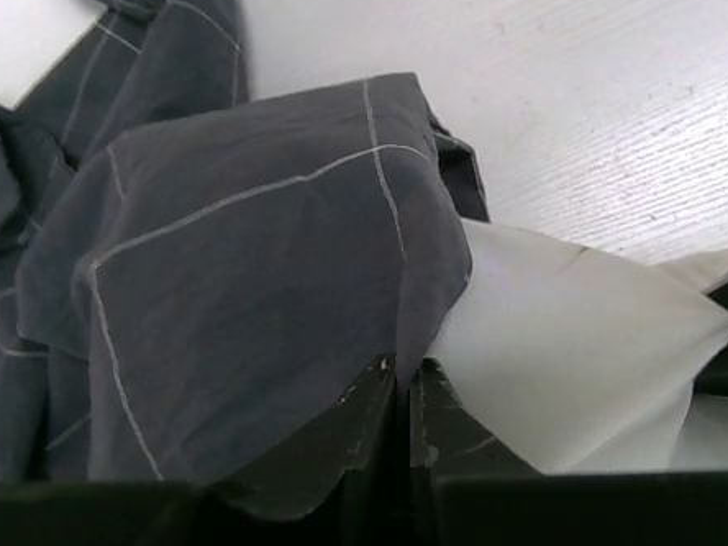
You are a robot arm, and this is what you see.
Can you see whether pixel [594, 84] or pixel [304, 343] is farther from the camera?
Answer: That's pixel [594, 84].
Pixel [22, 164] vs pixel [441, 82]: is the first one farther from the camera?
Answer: yes
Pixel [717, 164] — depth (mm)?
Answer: Approximately 284 mm.
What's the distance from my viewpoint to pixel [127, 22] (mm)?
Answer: 375 mm, roughly.
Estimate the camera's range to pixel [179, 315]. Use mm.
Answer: About 180 mm from the camera.
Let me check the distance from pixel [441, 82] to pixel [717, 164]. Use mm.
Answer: About 139 mm.
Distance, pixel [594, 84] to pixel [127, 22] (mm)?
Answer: Looks like 257 mm.
